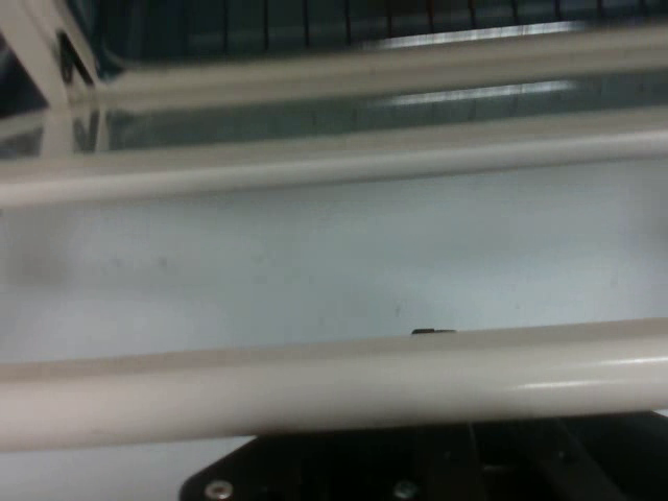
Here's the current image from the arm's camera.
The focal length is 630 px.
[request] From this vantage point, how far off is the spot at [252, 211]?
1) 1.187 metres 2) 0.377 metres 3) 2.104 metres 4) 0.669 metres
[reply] 2
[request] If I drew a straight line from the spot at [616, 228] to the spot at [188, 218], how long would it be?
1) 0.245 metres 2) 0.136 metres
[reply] 1
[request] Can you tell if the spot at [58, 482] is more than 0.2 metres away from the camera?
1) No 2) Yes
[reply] 2
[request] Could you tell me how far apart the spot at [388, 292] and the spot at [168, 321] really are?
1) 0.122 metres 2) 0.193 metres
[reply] 1
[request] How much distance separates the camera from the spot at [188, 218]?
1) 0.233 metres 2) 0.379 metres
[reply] 2
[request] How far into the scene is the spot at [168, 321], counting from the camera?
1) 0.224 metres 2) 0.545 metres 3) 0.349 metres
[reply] 3
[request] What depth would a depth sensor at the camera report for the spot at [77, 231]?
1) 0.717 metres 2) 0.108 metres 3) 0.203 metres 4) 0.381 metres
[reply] 4
